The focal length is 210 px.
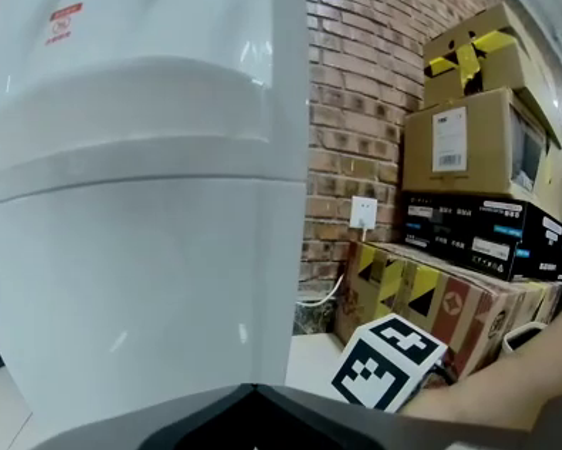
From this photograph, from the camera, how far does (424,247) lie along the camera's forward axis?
22.44 inches

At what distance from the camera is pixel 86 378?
0.103m

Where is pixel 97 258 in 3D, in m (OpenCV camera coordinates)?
(-0.115, 0.015, 0.106)

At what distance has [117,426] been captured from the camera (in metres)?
0.038

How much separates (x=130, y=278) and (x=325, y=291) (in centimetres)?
58.9

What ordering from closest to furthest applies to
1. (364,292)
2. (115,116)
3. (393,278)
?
(115,116)
(393,278)
(364,292)

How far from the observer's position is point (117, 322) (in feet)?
0.366

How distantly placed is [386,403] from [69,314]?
9.73 inches

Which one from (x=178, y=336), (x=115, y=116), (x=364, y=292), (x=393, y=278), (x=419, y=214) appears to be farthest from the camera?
(x=419, y=214)

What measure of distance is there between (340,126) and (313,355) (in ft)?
2.066

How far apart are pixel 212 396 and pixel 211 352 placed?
0.070 meters

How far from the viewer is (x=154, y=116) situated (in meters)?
0.110

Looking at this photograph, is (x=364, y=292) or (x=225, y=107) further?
(x=364, y=292)

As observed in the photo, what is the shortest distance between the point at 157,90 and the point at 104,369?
20.3 cm

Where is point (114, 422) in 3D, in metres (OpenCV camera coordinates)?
(-0.057, 0.065, 0.040)

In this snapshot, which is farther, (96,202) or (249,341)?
(249,341)

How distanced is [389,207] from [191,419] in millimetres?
712

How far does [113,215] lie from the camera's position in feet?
0.354

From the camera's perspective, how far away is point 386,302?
1.414 feet

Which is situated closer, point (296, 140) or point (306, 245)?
point (296, 140)

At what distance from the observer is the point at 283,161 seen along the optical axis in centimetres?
13.7

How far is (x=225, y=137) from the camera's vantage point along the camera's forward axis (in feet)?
0.405

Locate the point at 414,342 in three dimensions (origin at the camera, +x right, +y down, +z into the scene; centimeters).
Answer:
(12.4, 9.7, 16.1)
